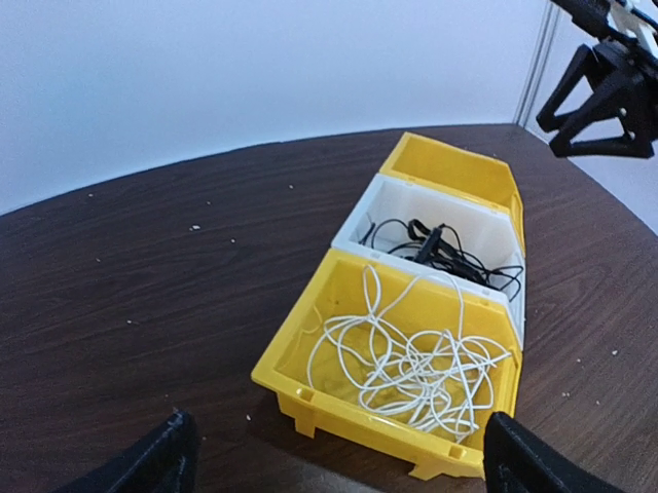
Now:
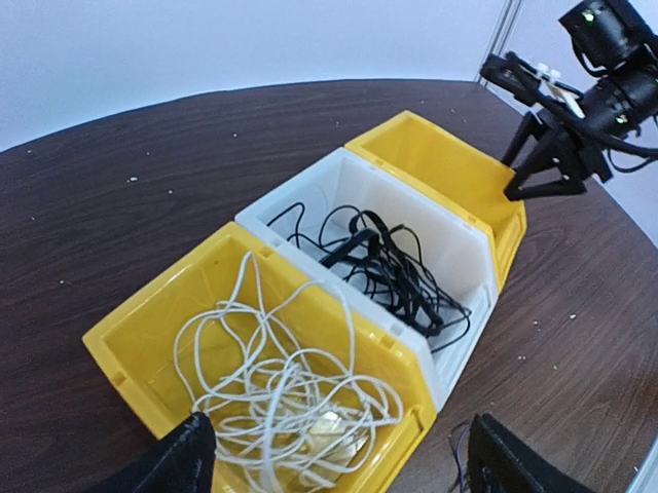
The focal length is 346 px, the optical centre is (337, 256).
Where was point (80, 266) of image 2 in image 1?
[147, 308]
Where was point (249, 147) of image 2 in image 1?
[306, 198]
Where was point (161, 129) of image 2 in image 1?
[220, 180]
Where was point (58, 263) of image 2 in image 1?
[125, 304]
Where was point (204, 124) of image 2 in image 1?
[261, 175]
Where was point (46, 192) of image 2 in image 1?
[111, 236]
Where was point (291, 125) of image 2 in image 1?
[344, 176]
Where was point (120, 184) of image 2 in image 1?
[184, 231]
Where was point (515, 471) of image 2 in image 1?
on the gripper
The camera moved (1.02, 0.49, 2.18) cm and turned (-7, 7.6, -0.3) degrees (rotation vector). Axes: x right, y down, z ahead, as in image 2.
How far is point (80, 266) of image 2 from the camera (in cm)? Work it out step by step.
In image 1: (147, 308)
Lens distortion: too large to triangulate
Estimated depth ~ 25.6 cm
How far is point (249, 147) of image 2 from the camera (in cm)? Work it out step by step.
In image 1: (306, 198)
Lens distortion: too large to triangulate
Estimated depth ~ 39.4 cm
